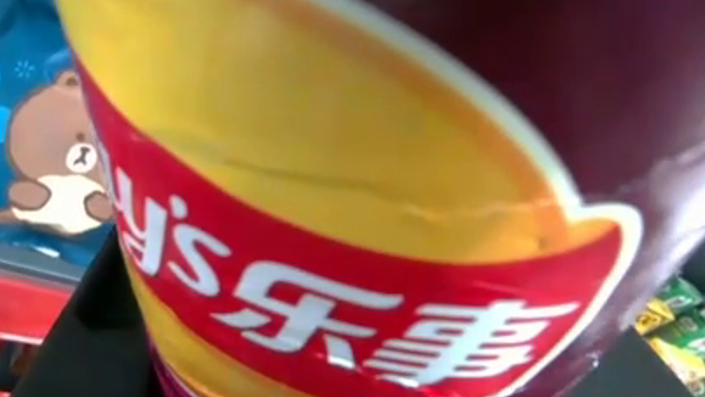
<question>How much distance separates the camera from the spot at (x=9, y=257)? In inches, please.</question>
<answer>Looks like 12 inches.</answer>
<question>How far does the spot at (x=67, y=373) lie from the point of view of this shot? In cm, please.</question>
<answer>Looks like 7 centimetres.</answer>
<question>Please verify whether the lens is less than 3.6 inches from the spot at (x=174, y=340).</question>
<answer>Yes.</answer>
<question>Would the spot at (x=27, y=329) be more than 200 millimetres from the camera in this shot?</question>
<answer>Yes.</answer>
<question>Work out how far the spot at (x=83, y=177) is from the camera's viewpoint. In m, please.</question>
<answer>The spot at (x=83, y=177) sits about 0.30 metres away.</answer>
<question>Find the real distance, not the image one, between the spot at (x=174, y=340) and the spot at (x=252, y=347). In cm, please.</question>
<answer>Looks like 1 centimetre.</answer>
